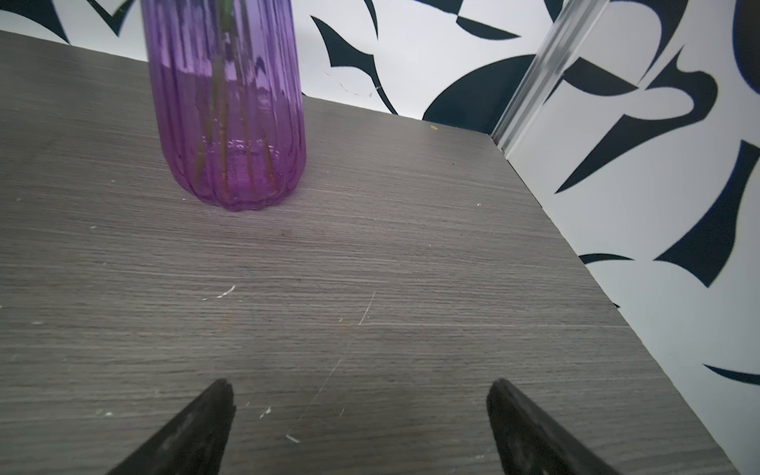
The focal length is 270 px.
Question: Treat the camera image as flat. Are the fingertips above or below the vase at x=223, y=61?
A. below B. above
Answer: A

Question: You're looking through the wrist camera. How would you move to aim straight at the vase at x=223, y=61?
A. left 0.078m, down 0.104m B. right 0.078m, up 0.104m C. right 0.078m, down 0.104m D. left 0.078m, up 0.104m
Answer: D

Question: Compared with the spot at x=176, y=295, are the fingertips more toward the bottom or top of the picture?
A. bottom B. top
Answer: A

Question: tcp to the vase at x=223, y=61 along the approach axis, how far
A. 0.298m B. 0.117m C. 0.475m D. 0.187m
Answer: B

